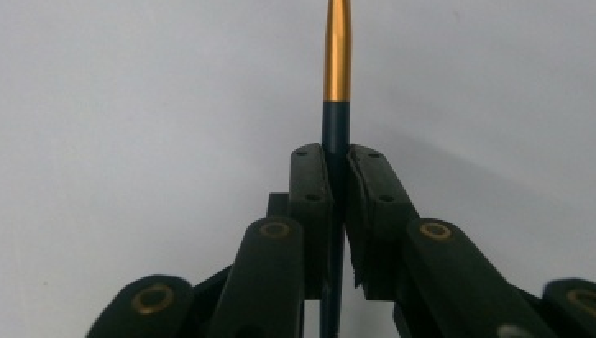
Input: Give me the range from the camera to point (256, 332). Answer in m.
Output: 0.047 m
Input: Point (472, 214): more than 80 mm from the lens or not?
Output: Yes
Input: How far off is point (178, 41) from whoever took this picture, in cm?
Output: 16.5 cm
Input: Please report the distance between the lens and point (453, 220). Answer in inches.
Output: 5.4 in
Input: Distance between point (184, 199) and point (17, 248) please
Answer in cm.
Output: 8.5 cm
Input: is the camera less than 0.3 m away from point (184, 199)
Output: Yes
